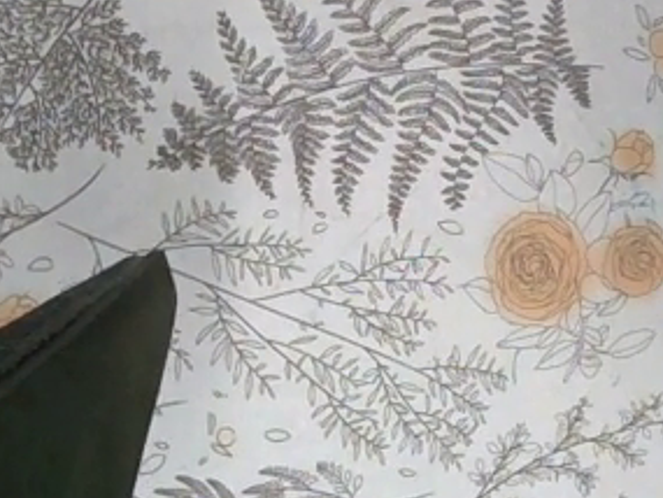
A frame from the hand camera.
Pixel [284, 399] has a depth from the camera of 33.4 centimetres.
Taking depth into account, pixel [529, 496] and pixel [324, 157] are 14.1 centimetres apart.
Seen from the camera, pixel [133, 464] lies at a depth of 13.5 centimetres.
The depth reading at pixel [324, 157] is 33.3 centimetres.
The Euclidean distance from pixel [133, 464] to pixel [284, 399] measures 20.1 centimetres.
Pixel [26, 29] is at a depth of 30.7 centimetres.
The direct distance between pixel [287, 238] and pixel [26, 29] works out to 10.3 centimetres.
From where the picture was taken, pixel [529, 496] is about 35.8 centimetres away.
